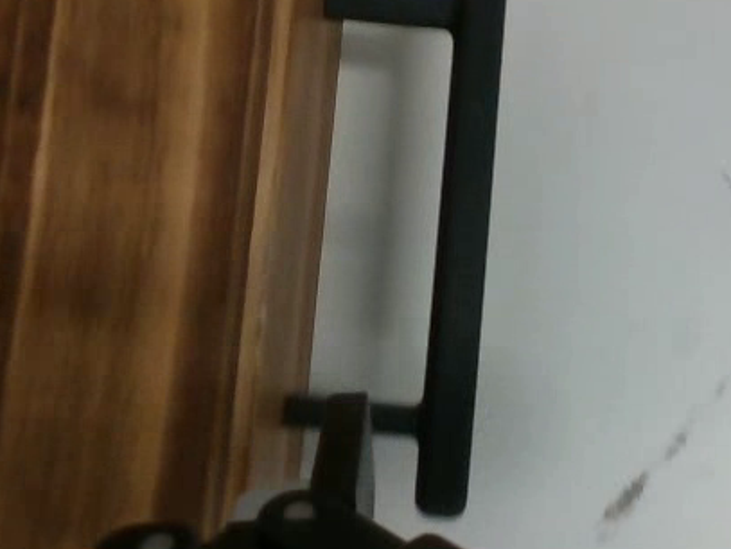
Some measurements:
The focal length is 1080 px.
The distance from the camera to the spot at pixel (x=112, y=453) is 9.5 in.
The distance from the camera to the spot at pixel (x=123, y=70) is 9.9 in.
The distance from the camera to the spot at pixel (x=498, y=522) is 14.3 in.
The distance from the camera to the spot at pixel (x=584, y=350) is 14.6 in.
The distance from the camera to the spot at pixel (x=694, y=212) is 14.9 in.
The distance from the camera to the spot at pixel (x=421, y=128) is 15.1 in.
